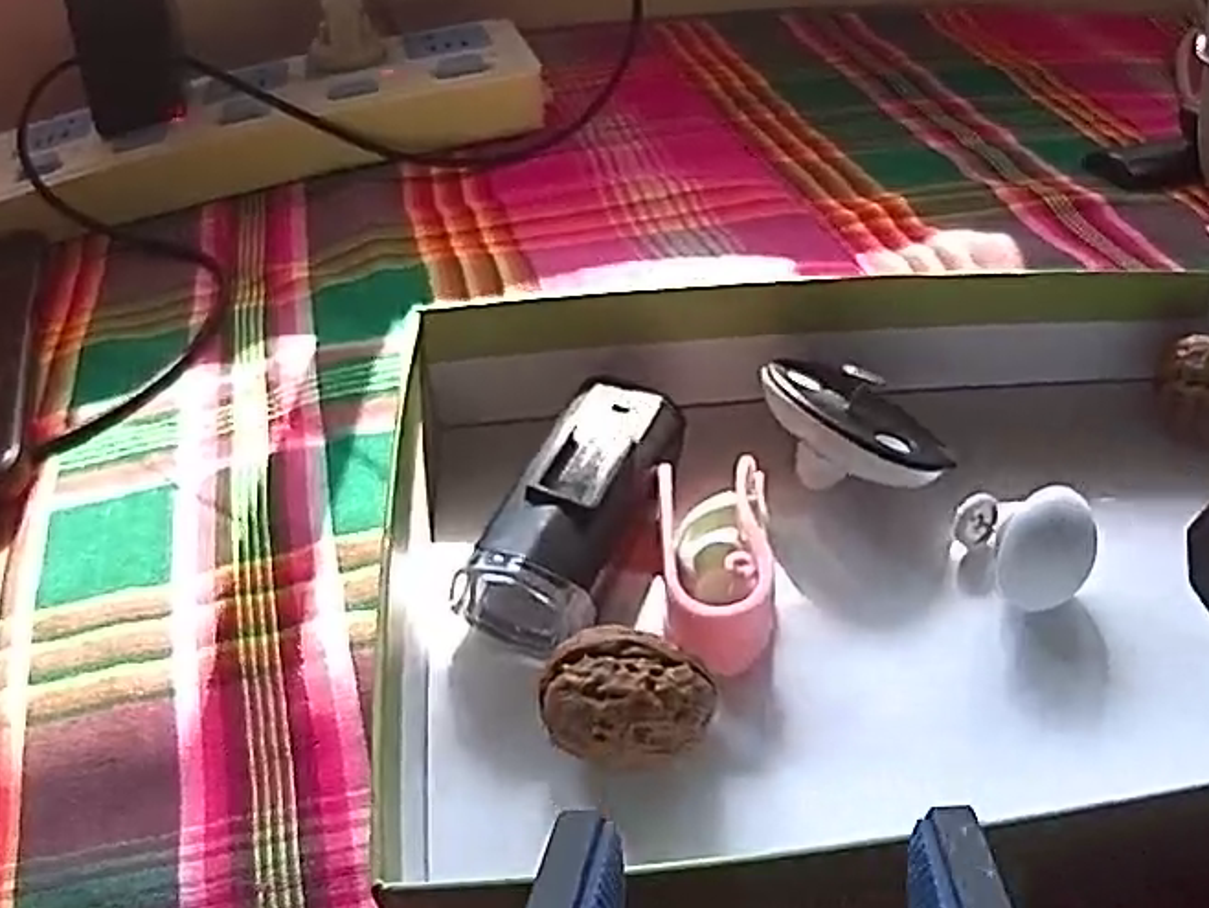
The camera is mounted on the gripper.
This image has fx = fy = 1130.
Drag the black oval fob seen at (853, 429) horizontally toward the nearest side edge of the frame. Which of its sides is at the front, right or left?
Right
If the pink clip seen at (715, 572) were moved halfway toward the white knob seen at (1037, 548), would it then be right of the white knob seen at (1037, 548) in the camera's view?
No
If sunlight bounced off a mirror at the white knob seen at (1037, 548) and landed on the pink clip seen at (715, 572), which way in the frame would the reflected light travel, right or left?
Left
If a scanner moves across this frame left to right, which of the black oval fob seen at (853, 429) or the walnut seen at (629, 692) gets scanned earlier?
The walnut
